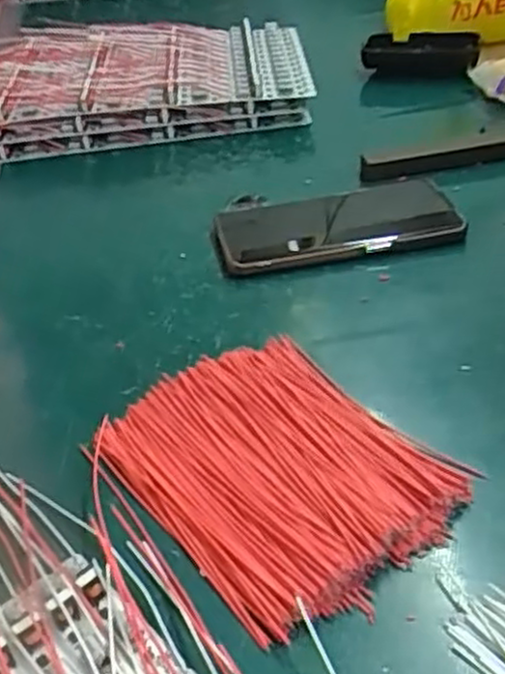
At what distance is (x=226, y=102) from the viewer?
2.161 feet

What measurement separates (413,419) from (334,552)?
0.108 metres

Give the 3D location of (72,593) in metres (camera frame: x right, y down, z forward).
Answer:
(-0.073, 0.105, 0.296)

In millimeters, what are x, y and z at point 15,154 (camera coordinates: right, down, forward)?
(-214, -164, 678)

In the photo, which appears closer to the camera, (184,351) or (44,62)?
(184,351)

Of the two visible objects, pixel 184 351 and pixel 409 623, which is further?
pixel 184 351

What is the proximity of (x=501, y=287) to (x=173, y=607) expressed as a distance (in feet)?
0.942

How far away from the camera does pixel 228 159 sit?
63.9 cm

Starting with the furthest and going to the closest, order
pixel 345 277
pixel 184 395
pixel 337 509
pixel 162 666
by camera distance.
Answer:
1. pixel 345 277
2. pixel 184 395
3. pixel 337 509
4. pixel 162 666

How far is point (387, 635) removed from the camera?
0.952ft

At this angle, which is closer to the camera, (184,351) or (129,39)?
(184,351)

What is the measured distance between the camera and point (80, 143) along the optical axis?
670 millimetres

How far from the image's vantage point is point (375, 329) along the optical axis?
17.68 inches

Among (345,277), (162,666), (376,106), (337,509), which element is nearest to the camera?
(162,666)

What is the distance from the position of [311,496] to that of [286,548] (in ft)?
0.091

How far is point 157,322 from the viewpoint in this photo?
0.464 m

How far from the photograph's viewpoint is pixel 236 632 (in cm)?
29.6

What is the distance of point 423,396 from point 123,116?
1.323 ft

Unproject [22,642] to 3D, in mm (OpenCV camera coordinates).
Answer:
(-90, 119, 280)

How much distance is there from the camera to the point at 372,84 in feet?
2.432

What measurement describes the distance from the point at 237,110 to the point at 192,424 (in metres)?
0.380

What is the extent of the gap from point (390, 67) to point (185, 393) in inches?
18.78

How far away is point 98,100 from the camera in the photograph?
2.167 feet
